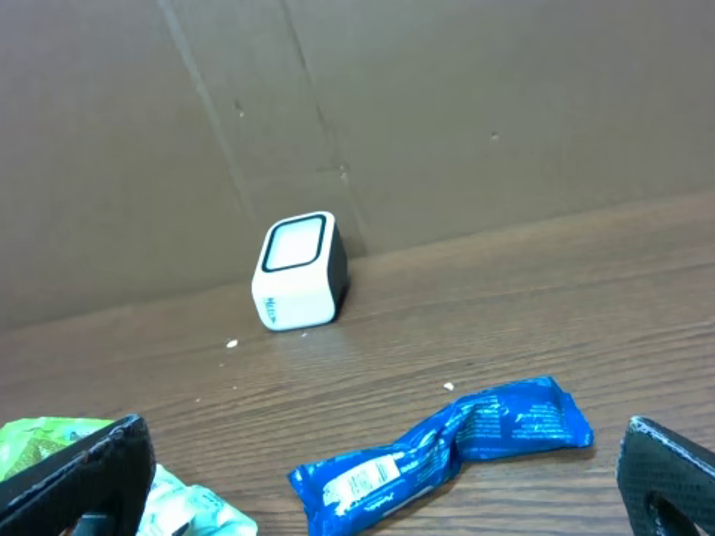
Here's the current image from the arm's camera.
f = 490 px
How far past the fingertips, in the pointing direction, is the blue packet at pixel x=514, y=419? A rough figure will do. approx. 16 cm
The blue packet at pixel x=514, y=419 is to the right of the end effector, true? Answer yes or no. yes
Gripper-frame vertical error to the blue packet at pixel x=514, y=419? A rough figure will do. 14 cm down
